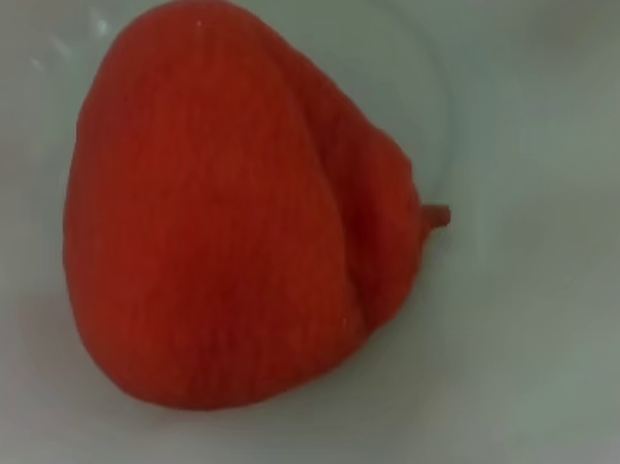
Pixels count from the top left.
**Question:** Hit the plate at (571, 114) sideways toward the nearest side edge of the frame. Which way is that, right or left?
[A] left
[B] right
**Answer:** [B]

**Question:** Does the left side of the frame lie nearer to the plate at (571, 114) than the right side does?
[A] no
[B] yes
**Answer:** [A]

